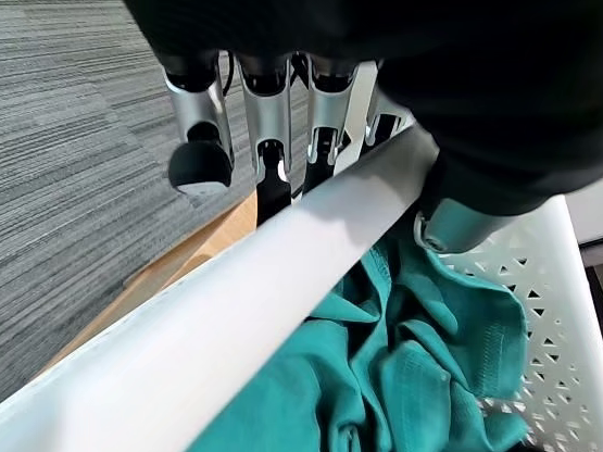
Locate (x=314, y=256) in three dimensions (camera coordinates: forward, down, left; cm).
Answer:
(8.0, 0.7, -0.3)

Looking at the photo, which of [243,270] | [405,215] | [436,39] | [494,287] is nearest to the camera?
[436,39]

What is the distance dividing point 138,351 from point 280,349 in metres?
0.076

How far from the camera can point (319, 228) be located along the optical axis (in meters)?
0.083

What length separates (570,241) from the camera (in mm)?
161

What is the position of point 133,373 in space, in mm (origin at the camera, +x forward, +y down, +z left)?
(58, 25, 29)

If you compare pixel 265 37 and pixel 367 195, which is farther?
pixel 367 195

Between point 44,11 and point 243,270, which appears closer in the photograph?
point 243,270

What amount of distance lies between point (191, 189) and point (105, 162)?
75.3 centimetres

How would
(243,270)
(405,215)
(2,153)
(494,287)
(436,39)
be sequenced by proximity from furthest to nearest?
(2,153), (494,287), (405,215), (243,270), (436,39)

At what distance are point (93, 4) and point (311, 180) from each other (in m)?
1.042

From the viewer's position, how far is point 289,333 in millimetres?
74

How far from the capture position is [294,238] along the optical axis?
80 mm

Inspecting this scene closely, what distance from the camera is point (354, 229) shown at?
0.287ft

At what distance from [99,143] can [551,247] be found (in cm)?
81.3

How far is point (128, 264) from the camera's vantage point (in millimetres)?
674

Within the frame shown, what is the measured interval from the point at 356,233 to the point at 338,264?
0.42 inches

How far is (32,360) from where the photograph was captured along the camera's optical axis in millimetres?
516

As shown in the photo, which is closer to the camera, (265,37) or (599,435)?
(265,37)

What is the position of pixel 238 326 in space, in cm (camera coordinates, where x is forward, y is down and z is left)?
(6.7, 2.0, 1.2)

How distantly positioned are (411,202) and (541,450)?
23.0 cm

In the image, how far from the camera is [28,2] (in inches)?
29.97

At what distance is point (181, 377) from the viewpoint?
6.0 cm
